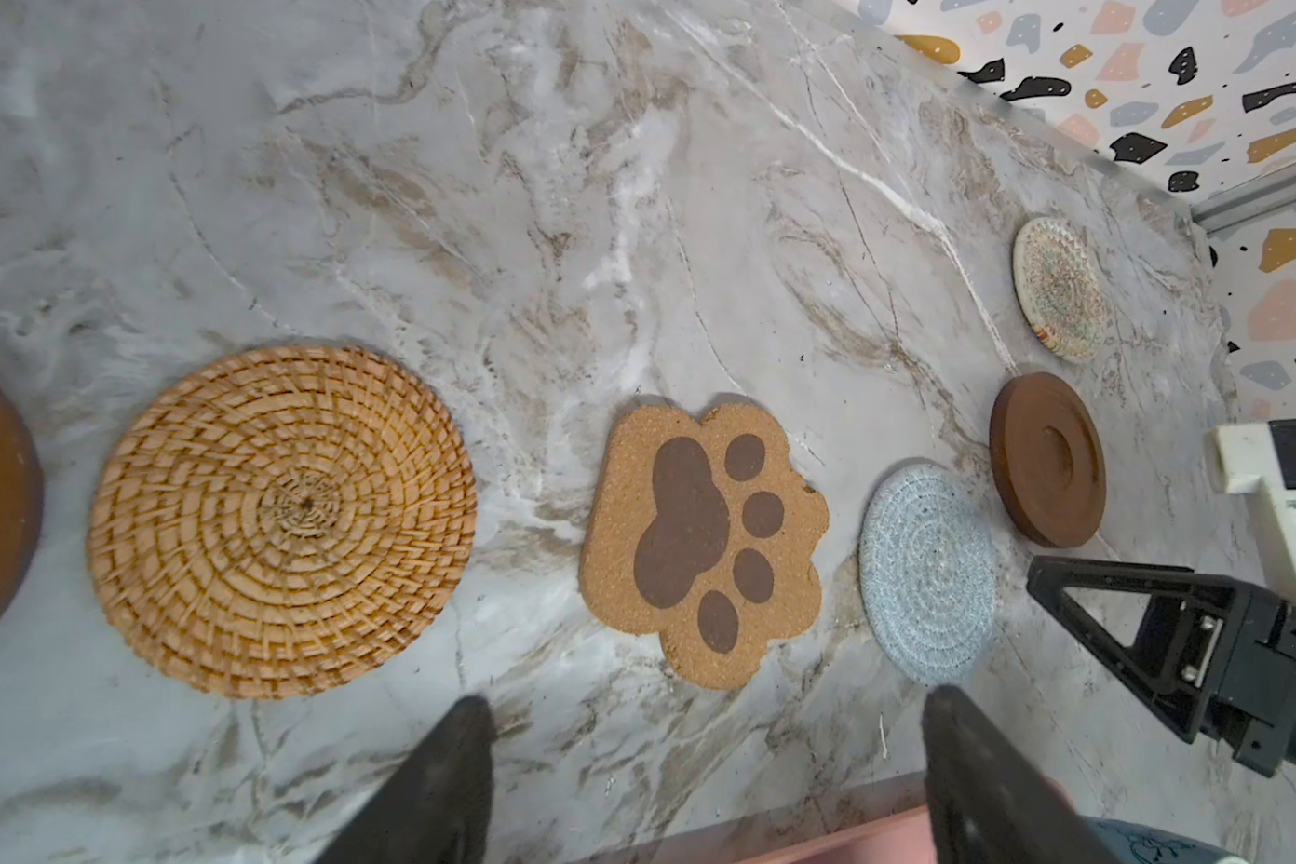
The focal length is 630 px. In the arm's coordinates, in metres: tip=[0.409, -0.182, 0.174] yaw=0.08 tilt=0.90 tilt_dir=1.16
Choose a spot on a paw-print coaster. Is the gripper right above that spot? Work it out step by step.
Paw-print coaster: at (708, 529)
Going straight down, the gripper lands at: (471, 649)
Error right in the image ~ 0.095 m
Error up in the image ~ 0.042 m
Image right, in the arm's axes = (cos(yaw), sin(yaw)) = (cos(0.08), sin(0.08)) = (0.997, 0.080)
Image up, in the arm's axes = (-sin(yaw), cos(yaw)) = (-0.080, 0.997)
Move = error right * image right + error up * image up = 0.095 * (0.997, 0.080) + 0.042 * (-0.080, 0.997) = (0.091, 0.049) m
Goal = tip + move = (0.409, -0.182) + (0.091, 0.049) = (0.500, -0.133) m
Length of the move = sqrt(0.091**2 + 0.049**2) = 0.103 m
Lined up (within 0.02 m)? 0.103 >= 0.02, so no
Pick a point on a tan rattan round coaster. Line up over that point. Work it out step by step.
Tan rattan round coaster: at (285, 494)
Going straight down, the gripper lands at: (471, 649)
Error right in the image ~ -0.064 m
Error up in the image ~ 0.047 m
Image right, in the arm's axes = (cos(yaw), sin(yaw)) = (cos(0.08), sin(0.08)) = (0.997, 0.080)
Image up, in the arm's axes = (-sin(yaw), cos(yaw)) = (-0.080, 0.997)
Move = error right * image right + error up * image up = -0.064 * (0.997, 0.080) + 0.047 * (-0.080, 0.997) = (-0.068, 0.042) m
Goal = tip + move = (0.409, -0.182) + (-0.068, 0.042) = (0.341, -0.140) m
Length of the move = sqrt((-0.068)**2 + 0.042**2) = 0.080 m
Lined up before moving (within 0.02 m)? 0.080 >= 0.02, so no
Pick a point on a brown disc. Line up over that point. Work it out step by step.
Brown disc: at (1048, 467)
Going straight down, the gripper lands at: (471, 649)
Error right in the image ~ 0.356 m
Error up in the image ~ 0.087 m
Image right, in the arm's axes = (cos(yaw), sin(yaw)) = (cos(0.08), sin(0.08)) = (0.997, 0.080)
Image up, in the arm's axes = (-sin(yaw), cos(yaw)) = (-0.080, 0.997)
Move = error right * image right + error up * image up = 0.356 * (0.997, 0.080) + 0.087 * (-0.080, 0.997) = (0.348, 0.115) m
Goal = tip + move = (0.409, -0.182) + (0.348, 0.115) = (0.757, -0.067) m
Length of the move = sqrt(0.348**2 + 0.115**2) = 0.367 m
Lined up before moving (within 0.02 m)? 0.367 >= 0.02, so no
